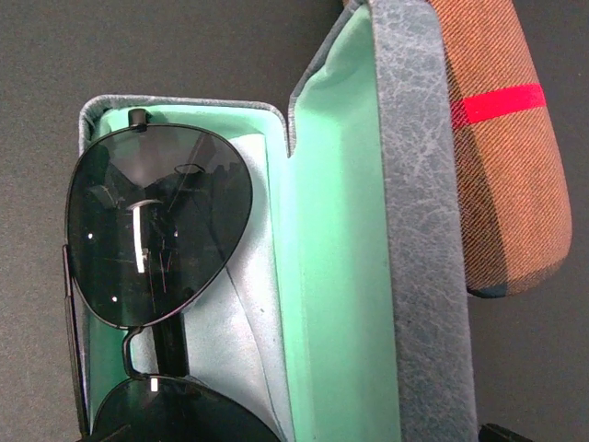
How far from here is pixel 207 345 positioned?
13.2 cm

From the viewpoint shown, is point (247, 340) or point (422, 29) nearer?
point (422, 29)

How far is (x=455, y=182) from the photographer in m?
0.078

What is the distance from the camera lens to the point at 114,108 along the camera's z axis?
0.132 metres

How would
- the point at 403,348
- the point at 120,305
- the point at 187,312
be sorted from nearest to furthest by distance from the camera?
the point at 403,348, the point at 120,305, the point at 187,312

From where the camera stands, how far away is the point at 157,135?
0.392 feet

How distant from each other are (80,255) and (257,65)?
0.097 meters

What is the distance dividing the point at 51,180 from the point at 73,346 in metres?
0.055

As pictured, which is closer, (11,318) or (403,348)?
(403,348)

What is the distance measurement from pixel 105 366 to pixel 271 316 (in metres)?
0.055

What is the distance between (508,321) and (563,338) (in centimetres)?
3.4

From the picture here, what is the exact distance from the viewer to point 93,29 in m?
0.143

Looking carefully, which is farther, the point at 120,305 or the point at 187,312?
the point at 187,312

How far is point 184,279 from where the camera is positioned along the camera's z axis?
0.378 ft

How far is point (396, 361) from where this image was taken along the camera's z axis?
7.1 centimetres

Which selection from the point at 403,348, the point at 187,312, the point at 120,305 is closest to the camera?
the point at 403,348

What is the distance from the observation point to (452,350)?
7.2 cm

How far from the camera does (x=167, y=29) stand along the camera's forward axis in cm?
15.1

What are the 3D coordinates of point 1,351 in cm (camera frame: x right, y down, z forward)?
(-9.1, 4.0, 12.3)

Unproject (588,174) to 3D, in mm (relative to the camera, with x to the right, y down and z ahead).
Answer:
(154, -24, 205)

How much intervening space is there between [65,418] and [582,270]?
9.06 inches

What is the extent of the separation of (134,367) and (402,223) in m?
0.097

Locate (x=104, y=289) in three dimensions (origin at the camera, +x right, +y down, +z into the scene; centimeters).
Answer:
(-5.2, 1.9, 10.9)
